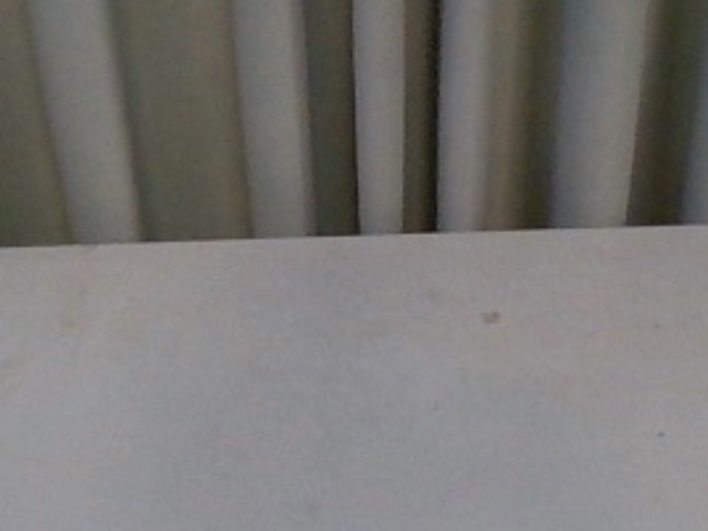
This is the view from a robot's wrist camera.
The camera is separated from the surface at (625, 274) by 559 mm.
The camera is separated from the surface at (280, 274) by 567 mm.
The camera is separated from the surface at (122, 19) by 600 mm.
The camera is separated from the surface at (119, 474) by 408 mm.
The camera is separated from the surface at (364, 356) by 489 mm.
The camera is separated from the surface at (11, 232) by 670 mm.
